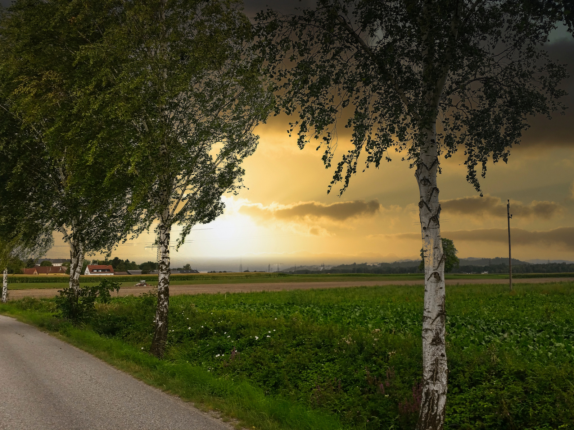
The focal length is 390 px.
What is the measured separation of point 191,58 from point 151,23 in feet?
7.16

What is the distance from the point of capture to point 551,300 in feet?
98.4

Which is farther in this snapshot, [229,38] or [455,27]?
[229,38]

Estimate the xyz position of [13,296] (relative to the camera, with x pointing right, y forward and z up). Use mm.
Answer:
(-36476, 56592, -10933)

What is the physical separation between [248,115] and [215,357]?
9.57 meters

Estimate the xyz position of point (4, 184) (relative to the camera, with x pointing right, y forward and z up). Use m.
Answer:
(-15.64, 23.50, 1.69)

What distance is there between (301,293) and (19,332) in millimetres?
28337

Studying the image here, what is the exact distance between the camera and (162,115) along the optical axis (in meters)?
15.6

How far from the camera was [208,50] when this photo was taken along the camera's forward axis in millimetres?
15401

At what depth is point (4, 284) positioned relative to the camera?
4159 centimetres

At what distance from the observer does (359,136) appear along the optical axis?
25.3ft

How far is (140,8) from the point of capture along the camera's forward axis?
1528cm

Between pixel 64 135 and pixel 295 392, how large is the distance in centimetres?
1206

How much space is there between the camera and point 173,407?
31.4ft

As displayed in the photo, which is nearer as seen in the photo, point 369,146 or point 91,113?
point 369,146

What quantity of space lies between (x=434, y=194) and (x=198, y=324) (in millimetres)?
14057

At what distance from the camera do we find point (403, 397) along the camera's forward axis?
339 inches

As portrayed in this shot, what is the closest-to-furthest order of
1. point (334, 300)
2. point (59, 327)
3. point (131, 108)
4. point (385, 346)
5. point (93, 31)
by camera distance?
point (385, 346) < point (131, 108) < point (93, 31) < point (59, 327) < point (334, 300)

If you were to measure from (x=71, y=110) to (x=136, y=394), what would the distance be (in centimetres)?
1145

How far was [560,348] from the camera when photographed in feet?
37.6

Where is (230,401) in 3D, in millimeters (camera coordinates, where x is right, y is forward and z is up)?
(-1342, 9751, -4529)

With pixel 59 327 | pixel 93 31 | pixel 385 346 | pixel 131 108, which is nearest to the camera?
pixel 385 346

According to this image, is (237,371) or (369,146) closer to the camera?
(369,146)
